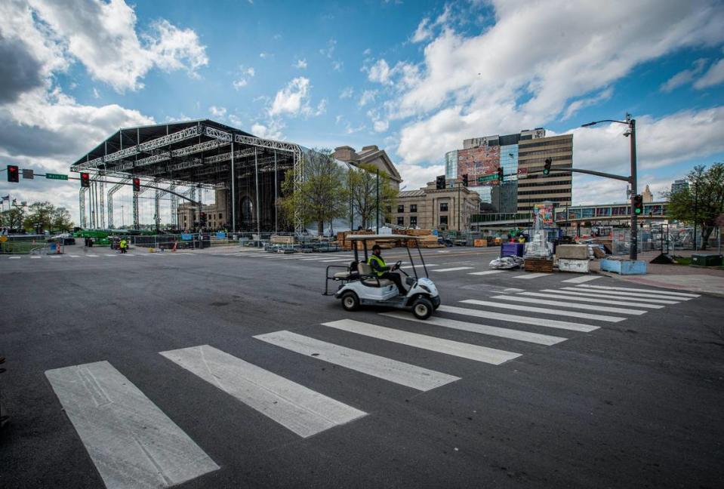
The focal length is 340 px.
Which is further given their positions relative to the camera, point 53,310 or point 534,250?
point 534,250

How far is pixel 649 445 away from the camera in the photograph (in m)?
2.86

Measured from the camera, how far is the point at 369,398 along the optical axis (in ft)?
12.0

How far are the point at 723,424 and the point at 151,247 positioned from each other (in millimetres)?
44242

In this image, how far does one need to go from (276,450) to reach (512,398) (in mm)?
2508

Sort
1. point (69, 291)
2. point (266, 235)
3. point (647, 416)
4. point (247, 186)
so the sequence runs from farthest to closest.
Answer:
point (247, 186) → point (266, 235) → point (69, 291) → point (647, 416)

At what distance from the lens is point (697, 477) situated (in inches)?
97.6

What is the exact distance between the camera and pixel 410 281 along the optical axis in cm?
820

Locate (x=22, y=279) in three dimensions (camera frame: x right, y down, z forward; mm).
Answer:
(-12769, 1319, 12703)

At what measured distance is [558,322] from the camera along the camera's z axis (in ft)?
22.6

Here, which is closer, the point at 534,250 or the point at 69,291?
the point at 69,291

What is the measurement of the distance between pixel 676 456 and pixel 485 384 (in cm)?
169

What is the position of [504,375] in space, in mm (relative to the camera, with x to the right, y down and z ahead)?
(1817, 1668, 4305)

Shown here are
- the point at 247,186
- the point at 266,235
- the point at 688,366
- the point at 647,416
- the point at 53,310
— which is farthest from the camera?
the point at 247,186

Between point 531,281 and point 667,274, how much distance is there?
7.38m

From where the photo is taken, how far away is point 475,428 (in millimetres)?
3109

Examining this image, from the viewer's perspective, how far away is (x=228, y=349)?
5.16 meters

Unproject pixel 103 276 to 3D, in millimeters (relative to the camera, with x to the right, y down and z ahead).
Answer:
(-10236, 1272, 13398)

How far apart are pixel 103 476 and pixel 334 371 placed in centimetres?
245

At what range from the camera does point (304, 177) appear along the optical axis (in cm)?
4478

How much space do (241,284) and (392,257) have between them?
13.0 metres

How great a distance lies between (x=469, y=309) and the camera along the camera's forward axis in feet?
26.5

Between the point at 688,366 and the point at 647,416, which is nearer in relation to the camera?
the point at 647,416
